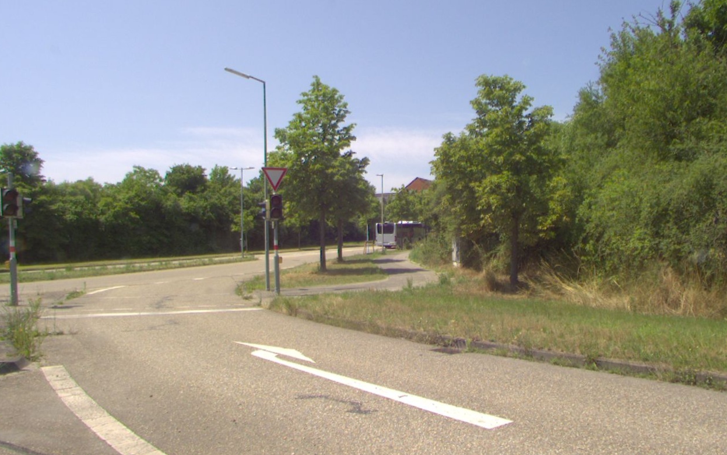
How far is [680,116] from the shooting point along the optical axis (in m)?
15.3

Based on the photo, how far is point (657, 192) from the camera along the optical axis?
45.9 feet

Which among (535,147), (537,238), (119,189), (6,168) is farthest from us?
(119,189)

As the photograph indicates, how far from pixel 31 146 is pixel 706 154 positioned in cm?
5827

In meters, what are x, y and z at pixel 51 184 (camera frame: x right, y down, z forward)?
(-31.93, -4.24, 60.17)

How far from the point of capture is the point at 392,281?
22.3 metres

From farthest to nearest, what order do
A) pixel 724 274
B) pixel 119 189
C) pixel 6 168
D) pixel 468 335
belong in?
pixel 119 189
pixel 6 168
pixel 724 274
pixel 468 335

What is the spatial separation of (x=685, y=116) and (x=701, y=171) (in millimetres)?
2917

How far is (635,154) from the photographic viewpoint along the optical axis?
1964cm

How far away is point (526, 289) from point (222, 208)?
64305mm

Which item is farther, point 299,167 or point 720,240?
point 299,167

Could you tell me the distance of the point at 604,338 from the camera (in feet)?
26.8

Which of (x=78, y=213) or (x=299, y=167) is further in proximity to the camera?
(x=78, y=213)

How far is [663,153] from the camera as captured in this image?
1625 cm

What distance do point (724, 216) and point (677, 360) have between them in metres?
7.32

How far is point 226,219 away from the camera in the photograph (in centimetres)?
7587

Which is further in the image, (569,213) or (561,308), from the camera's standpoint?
(569,213)

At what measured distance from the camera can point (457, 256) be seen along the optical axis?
24827mm

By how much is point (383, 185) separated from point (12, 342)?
1816 inches

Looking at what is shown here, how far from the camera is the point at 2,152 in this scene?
54.9m

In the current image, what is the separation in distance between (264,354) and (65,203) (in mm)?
58431

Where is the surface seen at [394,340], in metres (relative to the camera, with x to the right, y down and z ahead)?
(0.53, 1.83, 9.57)

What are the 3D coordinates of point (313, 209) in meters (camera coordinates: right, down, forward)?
(-2.38, -0.80, 27.38)
